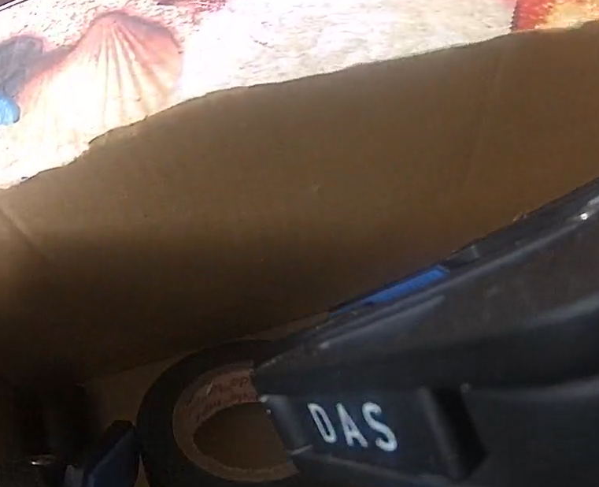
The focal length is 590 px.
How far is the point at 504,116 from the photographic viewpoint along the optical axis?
133mm

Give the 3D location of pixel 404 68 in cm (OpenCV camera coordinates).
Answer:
(2.1, -3.5, 11.1)

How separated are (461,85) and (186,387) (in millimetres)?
116

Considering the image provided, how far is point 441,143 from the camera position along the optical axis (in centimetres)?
13.5

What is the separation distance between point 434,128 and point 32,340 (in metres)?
0.120

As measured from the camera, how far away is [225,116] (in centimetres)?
10.7

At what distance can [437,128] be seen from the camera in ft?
0.428

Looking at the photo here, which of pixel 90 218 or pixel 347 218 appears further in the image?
pixel 347 218

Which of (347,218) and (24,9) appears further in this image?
(24,9)

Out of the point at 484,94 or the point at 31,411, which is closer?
the point at 484,94

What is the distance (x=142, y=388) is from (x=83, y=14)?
212mm

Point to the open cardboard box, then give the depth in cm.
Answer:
[216, 230], 13.8 cm

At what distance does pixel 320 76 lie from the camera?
10.7cm

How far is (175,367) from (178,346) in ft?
0.038

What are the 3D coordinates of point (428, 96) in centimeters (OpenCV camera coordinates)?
(2.8, -3.1, 12.0)

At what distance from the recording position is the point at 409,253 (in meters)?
0.180

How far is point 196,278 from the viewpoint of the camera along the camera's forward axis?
15.4 centimetres

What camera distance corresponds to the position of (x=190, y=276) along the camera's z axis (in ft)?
0.502
